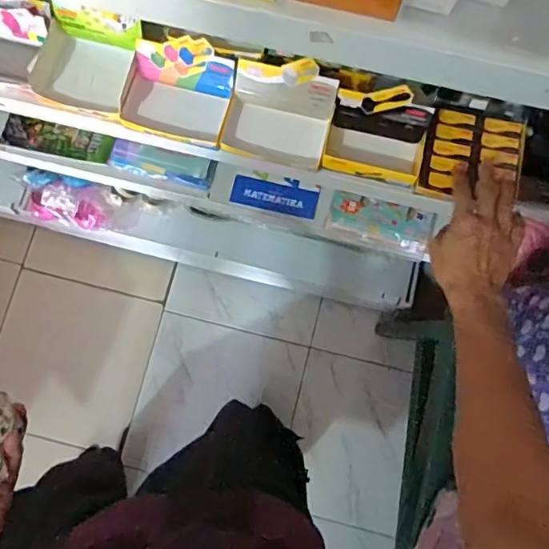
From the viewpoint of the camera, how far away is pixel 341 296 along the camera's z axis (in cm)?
126.8

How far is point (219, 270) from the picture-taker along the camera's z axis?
4.431 ft

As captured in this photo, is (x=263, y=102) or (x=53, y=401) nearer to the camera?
(x=263, y=102)

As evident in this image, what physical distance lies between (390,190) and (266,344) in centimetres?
59.8

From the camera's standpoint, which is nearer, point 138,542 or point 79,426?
point 138,542

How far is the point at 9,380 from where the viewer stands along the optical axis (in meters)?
1.36

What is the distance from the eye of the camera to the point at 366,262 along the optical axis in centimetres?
120.2

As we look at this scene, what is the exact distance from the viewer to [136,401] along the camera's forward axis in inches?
52.94

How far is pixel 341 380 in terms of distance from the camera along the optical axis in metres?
1.36

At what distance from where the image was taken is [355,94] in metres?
0.67

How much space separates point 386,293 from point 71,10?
0.83m

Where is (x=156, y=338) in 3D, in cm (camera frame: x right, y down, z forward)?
(-31.0, 16.9, 137.6)

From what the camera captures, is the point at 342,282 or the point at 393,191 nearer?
the point at 393,191

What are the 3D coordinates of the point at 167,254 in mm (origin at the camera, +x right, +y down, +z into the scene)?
(-275, -52, 1346)

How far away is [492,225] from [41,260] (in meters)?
1.21

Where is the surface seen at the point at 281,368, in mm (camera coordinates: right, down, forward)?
(18, 246, 1371)

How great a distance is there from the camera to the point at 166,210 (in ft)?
4.01

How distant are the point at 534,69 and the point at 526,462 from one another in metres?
0.32

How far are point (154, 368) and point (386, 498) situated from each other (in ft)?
2.20

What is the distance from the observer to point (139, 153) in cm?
95.6

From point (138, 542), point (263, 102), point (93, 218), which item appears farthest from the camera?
point (93, 218)

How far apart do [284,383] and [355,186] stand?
2.084 feet

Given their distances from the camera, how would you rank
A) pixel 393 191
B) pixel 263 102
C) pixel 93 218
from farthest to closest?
pixel 93 218 → pixel 393 191 → pixel 263 102
